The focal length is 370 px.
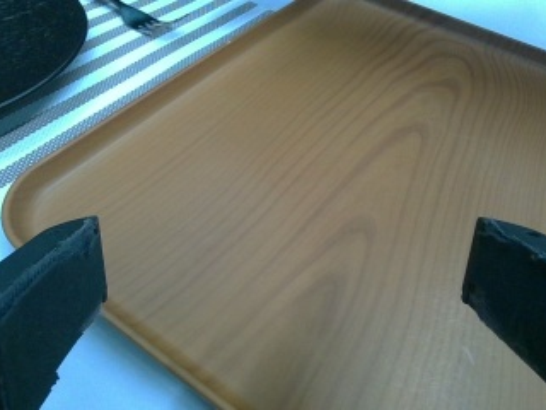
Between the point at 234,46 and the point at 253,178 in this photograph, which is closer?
the point at 253,178

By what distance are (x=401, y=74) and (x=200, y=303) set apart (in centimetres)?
23.8

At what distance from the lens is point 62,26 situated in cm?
23.5

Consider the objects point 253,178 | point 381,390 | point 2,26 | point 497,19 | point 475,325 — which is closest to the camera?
point 381,390

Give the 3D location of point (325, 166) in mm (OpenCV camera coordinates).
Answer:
(29, -22, 214)

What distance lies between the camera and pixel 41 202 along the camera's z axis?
168mm

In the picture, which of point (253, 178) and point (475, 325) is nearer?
point (475, 325)

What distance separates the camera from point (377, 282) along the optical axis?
0.172 metres

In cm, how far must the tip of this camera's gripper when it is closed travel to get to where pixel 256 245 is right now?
6.2

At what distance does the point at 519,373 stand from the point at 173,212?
16.4 centimetres

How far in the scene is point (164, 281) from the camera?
15.5 centimetres

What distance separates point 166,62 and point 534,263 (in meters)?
0.254

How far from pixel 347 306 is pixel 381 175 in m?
0.088

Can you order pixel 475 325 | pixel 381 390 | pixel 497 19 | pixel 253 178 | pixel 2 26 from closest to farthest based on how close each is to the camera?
pixel 381 390 → pixel 475 325 → pixel 253 178 → pixel 2 26 → pixel 497 19

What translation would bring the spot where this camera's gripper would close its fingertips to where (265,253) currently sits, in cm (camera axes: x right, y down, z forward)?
(-0.7, 1.5, 5.8)

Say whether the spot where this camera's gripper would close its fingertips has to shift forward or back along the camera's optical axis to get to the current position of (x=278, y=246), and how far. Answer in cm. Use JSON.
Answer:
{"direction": "forward", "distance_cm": 6.2}

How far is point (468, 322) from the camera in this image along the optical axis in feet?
0.549

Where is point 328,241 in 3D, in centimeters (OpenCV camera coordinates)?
(2.7, 1.8, 18.2)

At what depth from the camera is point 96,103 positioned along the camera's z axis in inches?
8.75

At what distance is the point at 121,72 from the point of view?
246 millimetres

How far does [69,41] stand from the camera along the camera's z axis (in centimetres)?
22.1

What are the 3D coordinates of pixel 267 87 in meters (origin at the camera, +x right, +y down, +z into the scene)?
(-0.005, -0.080, 0.254)

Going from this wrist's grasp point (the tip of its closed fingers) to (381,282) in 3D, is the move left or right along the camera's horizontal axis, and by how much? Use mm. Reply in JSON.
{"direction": "right", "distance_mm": 47}

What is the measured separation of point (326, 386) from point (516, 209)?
0.512 ft

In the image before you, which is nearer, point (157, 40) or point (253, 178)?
point (253, 178)

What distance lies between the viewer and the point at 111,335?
139 mm
